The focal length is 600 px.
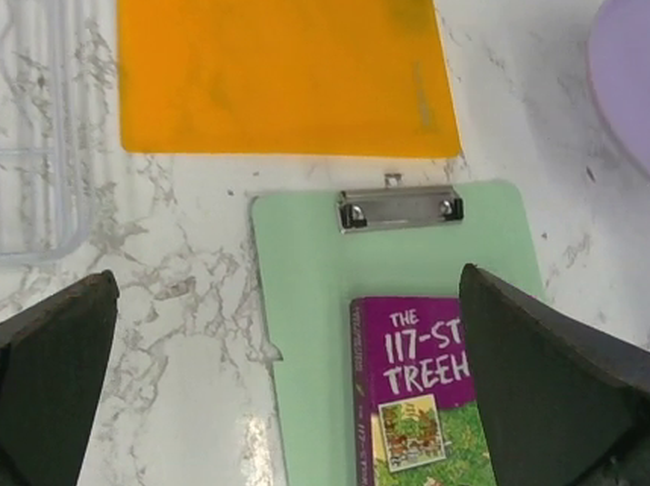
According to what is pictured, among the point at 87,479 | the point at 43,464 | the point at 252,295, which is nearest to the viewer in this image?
the point at 43,464

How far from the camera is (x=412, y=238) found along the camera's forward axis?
422 mm

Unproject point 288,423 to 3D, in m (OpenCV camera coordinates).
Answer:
(-0.022, 0.108, 0.361)

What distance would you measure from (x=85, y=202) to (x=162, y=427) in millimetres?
139

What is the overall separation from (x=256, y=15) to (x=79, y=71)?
13.1cm

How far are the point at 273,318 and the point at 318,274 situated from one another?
4.3 centimetres

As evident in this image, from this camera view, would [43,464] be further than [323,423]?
No

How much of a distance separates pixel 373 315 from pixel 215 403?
0.108 meters

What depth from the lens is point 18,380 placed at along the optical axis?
0.313 feet

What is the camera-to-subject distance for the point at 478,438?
378 mm

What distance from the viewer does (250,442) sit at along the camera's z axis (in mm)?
352

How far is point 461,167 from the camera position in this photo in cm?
45.6

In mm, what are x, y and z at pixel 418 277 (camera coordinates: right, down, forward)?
(64, 24, 417)

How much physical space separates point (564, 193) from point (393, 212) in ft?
0.539

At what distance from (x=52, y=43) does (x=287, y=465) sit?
0.297m

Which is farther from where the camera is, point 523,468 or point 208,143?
point 208,143

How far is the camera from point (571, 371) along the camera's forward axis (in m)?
0.091

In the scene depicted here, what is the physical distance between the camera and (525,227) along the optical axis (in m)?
0.462

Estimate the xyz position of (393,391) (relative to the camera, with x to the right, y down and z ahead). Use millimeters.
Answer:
(40, 89, 364)

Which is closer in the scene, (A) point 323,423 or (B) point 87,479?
(B) point 87,479

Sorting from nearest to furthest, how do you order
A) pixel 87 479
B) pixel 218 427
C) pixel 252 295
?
pixel 87 479, pixel 218 427, pixel 252 295

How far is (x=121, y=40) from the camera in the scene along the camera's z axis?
37.5 cm

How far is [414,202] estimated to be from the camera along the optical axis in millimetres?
424
